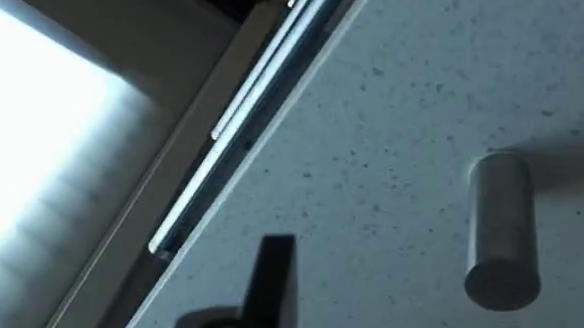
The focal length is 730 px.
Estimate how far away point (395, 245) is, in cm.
41.4
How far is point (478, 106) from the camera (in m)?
0.355
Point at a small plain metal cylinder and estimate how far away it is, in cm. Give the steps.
Location: (501, 277)
Opposite edges: (469, 234), (534, 228)
Size in pixels = √((534 - 469)² + (234 - 228)²) = 65 px
True size ≈ 2.9 cm
Depth = focal length × true size / size in pixels = 730 × 2.9 / 65 = 32.6 cm
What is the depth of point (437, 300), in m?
0.435
